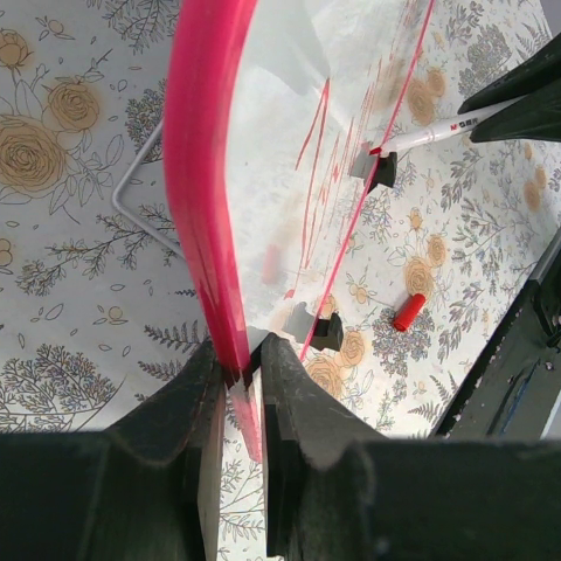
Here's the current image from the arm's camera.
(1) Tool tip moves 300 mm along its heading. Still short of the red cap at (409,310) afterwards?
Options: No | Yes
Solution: No
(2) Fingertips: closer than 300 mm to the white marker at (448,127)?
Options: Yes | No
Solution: Yes
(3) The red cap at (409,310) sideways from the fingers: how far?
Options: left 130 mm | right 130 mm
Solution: right 130 mm
